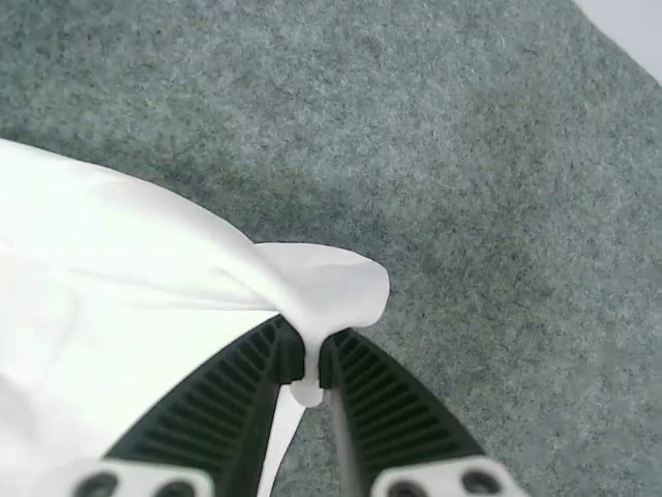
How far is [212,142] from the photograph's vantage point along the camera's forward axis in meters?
0.224

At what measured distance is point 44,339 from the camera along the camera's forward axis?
7.00 inches

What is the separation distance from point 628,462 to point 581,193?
0.570ft

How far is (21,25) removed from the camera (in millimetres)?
201

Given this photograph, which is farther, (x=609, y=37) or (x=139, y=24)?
(x=609, y=37)

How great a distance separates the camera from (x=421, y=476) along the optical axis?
0.246 ft

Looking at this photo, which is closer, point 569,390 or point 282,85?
point 282,85

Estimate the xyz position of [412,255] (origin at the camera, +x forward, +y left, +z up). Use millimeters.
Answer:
(251, -39, -3)

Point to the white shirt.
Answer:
(136, 281)

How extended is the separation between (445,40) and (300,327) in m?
0.195

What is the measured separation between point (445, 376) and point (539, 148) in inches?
5.56

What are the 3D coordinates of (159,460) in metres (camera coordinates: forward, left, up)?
(0.080, 0.031, -0.036)

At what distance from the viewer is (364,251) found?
245 millimetres

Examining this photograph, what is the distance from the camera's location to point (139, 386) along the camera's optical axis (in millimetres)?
183

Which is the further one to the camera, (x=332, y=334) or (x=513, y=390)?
(x=513, y=390)

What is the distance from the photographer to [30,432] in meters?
0.181

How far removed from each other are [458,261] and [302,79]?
0.128 m

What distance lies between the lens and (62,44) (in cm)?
20.6
